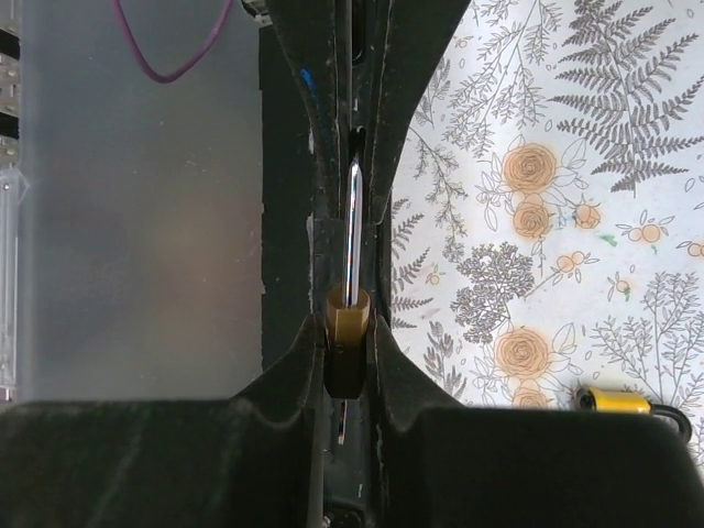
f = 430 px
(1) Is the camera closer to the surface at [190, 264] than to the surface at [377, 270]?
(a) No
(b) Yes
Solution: (a)
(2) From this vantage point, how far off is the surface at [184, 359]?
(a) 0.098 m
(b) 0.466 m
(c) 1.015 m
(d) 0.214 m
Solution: (b)
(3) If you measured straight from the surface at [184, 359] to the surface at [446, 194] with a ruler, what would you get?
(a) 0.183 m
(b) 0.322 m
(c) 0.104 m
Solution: (b)
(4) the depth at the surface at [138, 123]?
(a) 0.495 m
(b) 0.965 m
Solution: (a)
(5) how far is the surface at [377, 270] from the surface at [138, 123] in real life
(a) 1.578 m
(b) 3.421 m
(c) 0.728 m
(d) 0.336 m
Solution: (d)
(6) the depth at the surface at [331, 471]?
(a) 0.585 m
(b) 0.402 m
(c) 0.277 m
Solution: (b)
